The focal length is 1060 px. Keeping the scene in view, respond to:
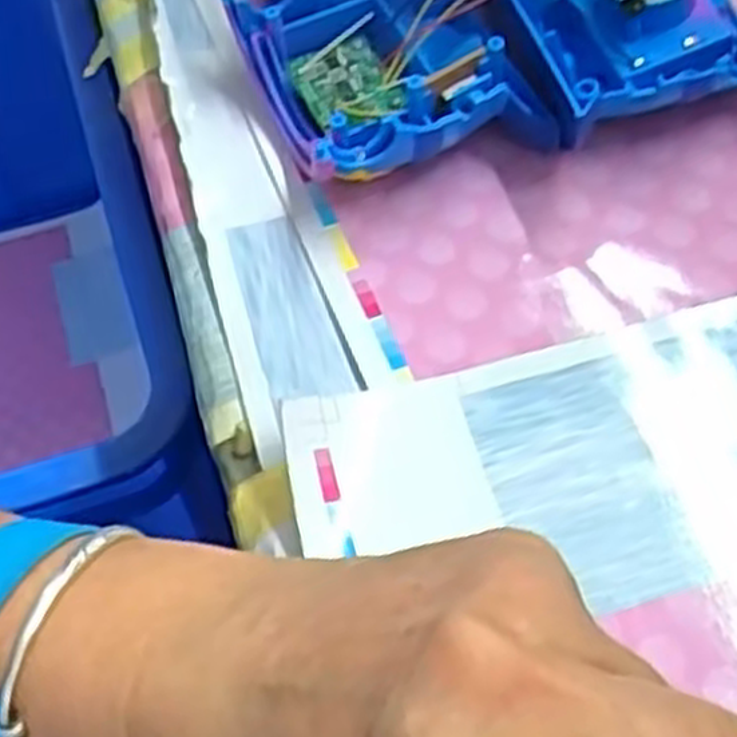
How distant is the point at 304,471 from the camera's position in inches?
11.35

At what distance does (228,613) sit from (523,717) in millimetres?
76

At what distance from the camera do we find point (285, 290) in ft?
1.076

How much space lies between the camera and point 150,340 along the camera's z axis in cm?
44.2

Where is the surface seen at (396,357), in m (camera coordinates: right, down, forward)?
(0.008, -0.003, 0.312)

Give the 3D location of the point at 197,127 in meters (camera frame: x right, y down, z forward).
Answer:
(-0.059, -0.083, 0.361)

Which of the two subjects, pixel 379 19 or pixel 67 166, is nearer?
pixel 379 19

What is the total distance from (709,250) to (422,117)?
0.097 meters

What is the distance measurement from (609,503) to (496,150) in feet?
0.413

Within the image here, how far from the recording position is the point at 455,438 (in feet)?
0.977

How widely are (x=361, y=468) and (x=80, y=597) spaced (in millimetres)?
87

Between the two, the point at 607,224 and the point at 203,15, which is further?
the point at 203,15

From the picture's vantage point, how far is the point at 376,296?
1.063 ft

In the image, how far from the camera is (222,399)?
317 millimetres

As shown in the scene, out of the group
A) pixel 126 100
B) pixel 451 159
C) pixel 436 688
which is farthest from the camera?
pixel 126 100

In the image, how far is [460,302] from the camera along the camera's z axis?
32.2 cm

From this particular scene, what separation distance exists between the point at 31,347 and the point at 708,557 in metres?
0.690

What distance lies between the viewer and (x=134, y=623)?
22.7 cm

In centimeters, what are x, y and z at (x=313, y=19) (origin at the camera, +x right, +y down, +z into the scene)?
(-1.8, -11.6, 35.0)

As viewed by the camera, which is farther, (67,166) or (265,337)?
(67,166)

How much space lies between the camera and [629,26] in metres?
0.333

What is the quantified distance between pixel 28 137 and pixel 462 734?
0.797m

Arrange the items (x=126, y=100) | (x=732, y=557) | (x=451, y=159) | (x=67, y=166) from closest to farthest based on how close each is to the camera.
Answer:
(x=732, y=557) → (x=451, y=159) → (x=126, y=100) → (x=67, y=166)
